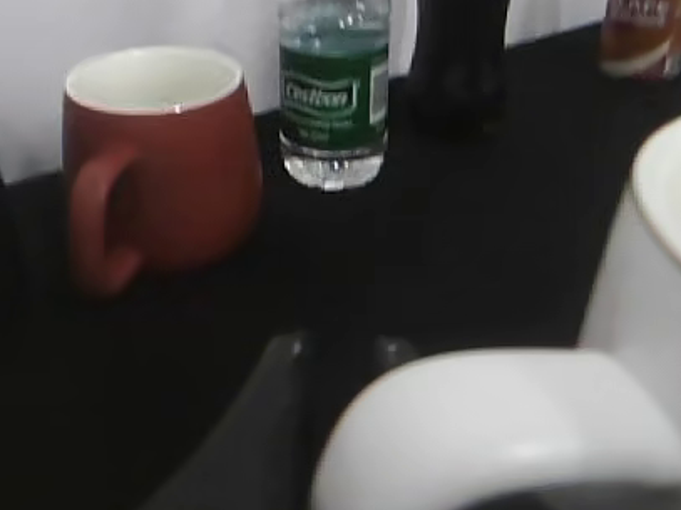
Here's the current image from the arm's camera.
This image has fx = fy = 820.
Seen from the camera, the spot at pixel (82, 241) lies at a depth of 0.309 meters.
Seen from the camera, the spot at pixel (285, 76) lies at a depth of 0.422 meters.
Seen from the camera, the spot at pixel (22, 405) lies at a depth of 0.300 meters.
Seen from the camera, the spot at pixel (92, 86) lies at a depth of 0.368 meters.
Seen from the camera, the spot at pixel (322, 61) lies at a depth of 0.401 meters.
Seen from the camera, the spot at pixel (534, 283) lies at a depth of 0.350 meters.
